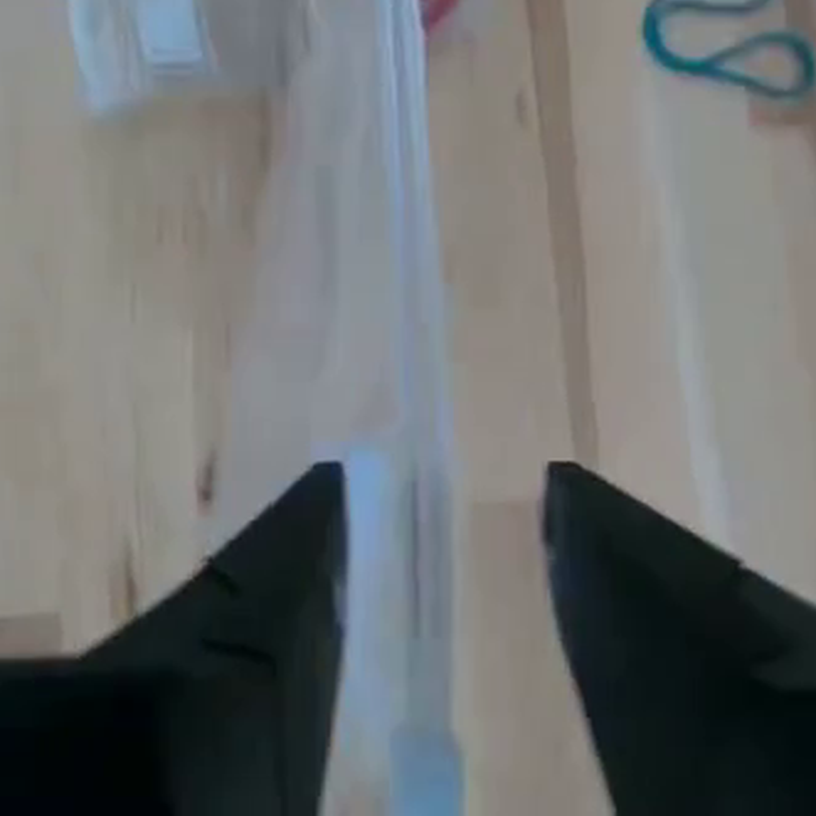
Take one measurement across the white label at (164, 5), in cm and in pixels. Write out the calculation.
Actual size ≈ 2.2 cm
Edge pixels: (133, 10), (194, 1)
Size in the image = √((194 - 133)² + (10 - 1)²) = 62 px
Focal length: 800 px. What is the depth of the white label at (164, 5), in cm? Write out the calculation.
Distance = focal length × actual size / size in the image = 800 × 2.2 / 62 = 28.4 cm
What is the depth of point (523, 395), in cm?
28.6
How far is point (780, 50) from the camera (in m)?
0.325
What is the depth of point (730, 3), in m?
0.327
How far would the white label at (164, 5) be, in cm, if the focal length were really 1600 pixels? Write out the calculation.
Distance = focal length × actual size / size in the image = 1600 × 2.2 / 62 = 56.8 cm
